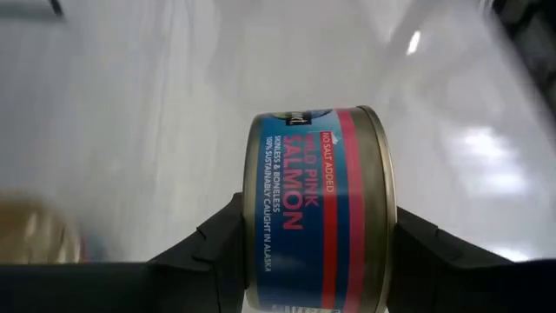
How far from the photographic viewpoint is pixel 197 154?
22.9cm

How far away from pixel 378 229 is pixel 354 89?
0.746 ft

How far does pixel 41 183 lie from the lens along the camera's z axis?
0.20m

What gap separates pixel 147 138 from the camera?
0.23 meters

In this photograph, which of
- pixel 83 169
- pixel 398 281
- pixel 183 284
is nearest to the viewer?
pixel 183 284

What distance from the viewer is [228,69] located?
0.882 ft

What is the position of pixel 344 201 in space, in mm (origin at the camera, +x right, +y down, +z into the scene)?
(18, 12, 81)

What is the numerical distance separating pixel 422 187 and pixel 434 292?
0.689ft

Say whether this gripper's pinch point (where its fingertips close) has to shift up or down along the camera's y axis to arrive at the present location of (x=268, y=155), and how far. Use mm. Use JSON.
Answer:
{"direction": "up", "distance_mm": 21}

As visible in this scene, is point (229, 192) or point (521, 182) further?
point (521, 182)

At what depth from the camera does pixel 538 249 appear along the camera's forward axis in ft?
0.79

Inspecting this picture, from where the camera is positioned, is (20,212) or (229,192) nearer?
(20,212)

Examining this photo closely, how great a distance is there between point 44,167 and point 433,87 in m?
0.36

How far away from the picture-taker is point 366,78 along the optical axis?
0.29 meters

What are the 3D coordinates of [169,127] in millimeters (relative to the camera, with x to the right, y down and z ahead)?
(-93, -27, 235)

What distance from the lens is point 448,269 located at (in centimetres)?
5.6

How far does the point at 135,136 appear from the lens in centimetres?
22.6

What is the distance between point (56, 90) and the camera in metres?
0.23

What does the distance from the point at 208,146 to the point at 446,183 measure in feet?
0.70

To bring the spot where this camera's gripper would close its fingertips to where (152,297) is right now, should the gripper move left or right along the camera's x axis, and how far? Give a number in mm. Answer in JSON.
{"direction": "left", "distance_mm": 27}

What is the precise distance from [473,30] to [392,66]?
149mm

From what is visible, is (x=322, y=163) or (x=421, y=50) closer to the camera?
(x=322, y=163)

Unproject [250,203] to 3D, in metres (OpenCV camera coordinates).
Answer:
(-0.009, 0.013, 0.084)

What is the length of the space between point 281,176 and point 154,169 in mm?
165

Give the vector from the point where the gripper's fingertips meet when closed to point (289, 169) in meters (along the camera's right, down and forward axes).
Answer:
(-0.007, -0.016, -0.022)

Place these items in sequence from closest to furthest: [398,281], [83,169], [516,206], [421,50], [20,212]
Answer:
[398,281] < [20,212] < [83,169] < [516,206] < [421,50]

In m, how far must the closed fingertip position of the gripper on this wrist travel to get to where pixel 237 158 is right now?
0.13
